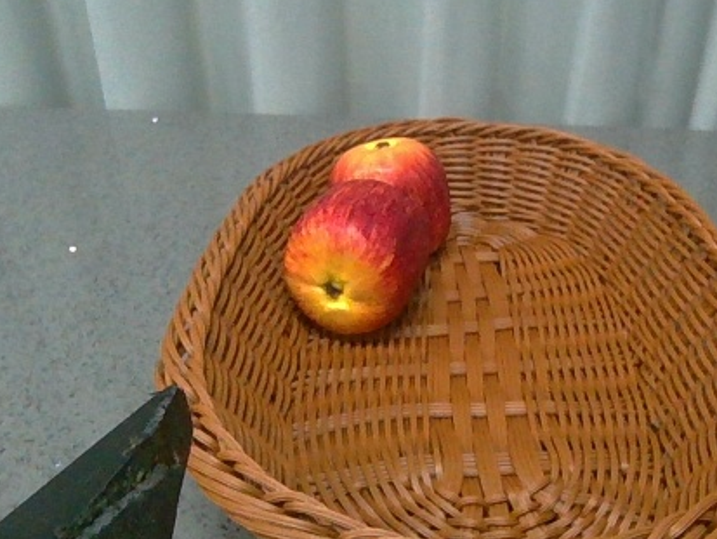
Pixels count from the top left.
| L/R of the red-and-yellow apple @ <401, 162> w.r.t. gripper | left |
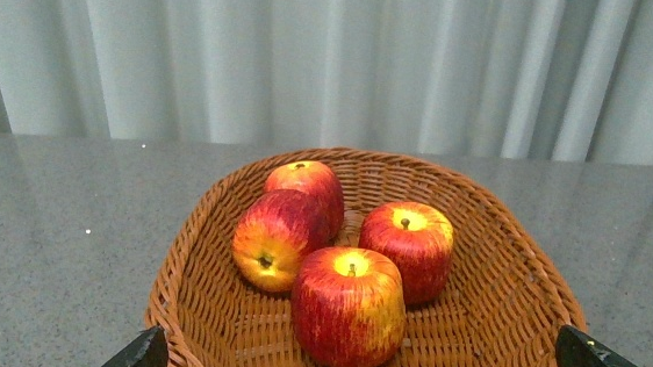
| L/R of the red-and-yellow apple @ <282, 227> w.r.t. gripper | left |
